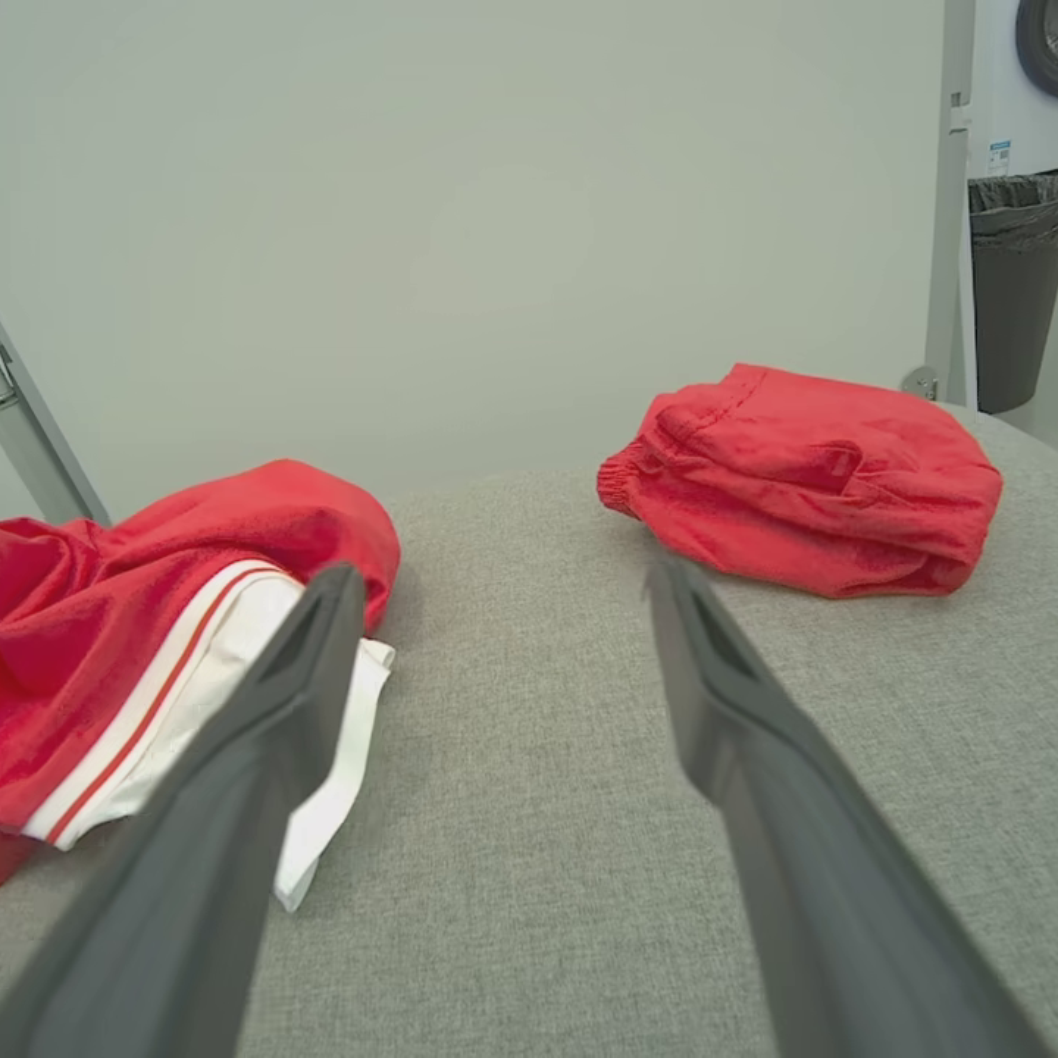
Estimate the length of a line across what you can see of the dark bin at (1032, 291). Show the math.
Actual size ≈ 30.3 cm
Edge pixels: (1027, 177), (1037, 384)
Apparent size = √((1037 − 1027)² + (384 − 177)²) = 207 px
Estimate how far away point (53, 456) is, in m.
0.80
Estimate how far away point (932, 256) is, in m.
0.69
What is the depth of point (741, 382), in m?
0.37
